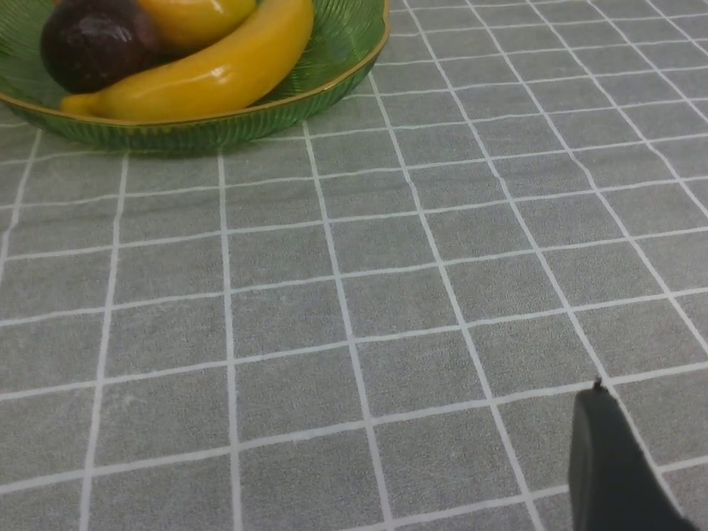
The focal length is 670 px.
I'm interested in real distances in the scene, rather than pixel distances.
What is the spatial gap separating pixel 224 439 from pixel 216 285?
0.080 meters

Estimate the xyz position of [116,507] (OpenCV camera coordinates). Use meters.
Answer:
(-0.078, 0.080, 0.228)

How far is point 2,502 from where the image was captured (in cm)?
23.2

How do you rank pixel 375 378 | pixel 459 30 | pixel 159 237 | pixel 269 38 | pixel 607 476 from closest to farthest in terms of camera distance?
pixel 607 476
pixel 375 378
pixel 159 237
pixel 269 38
pixel 459 30

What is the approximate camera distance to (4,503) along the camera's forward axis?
23.1cm

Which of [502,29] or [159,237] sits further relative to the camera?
[502,29]

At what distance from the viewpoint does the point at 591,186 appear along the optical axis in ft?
1.146

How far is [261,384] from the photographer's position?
0.263 meters

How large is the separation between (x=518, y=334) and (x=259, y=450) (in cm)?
11.5

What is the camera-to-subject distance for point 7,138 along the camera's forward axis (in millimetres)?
392

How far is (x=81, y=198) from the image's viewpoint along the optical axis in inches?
13.78

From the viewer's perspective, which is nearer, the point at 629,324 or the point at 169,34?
the point at 629,324

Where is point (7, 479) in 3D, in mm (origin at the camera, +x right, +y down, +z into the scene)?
(-117, 73, 238)

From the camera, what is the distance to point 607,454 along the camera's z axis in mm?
85

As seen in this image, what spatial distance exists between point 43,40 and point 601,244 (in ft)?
1.030

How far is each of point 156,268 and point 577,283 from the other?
0.191m

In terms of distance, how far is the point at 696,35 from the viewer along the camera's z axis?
0.472m

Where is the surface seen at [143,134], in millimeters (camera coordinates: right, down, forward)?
(-105, -65, 347)

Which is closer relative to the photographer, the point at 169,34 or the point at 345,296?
the point at 345,296

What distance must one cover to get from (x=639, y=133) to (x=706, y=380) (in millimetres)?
180

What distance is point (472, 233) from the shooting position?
0.324m

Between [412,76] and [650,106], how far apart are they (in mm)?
151

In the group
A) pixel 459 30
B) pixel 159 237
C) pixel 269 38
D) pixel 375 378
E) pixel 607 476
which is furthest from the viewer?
pixel 459 30
